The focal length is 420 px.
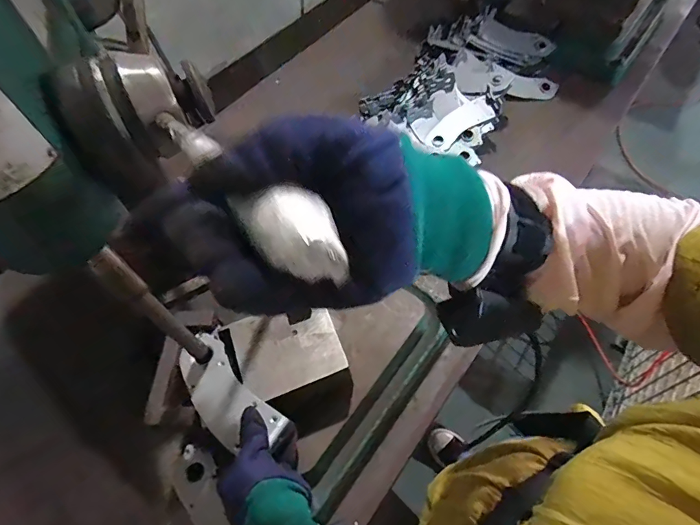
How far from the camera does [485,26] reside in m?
0.987

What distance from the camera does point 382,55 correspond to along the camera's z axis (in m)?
1.027

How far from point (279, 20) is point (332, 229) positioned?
1.579 m

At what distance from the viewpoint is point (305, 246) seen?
0.184 meters

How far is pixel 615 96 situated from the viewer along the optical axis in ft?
3.608

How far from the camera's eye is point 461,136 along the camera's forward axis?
85.7 cm

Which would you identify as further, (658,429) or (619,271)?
(619,271)

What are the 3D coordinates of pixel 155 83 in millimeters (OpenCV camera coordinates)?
(-124, -115, 279)

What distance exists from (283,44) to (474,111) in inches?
39.75

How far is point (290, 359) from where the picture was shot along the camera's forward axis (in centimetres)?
53.7

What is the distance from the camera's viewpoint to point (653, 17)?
0.996 meters

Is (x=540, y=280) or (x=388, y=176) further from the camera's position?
(x=540, y=280)

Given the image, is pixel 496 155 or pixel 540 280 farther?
pixel 496 155

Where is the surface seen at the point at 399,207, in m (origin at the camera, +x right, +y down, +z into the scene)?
(0.024, -0.026, 0.202)

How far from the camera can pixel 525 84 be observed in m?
0.957

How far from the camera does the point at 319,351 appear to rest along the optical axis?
0.535m

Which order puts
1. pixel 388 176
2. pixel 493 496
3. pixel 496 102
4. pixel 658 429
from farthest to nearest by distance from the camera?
pixel 496 102 → pixel 493 496 → pixel 658 429 → pixel 388 176

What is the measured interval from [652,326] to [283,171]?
0.938 feet

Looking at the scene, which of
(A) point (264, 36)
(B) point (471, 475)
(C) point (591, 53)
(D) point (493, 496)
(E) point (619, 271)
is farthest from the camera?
(A) point (264, 36)

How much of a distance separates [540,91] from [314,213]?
95.9 cm

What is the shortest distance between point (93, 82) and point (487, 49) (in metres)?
0.960

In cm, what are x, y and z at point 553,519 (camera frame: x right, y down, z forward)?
(11.5, 14.5, 23.0)

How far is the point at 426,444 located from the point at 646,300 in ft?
3.767
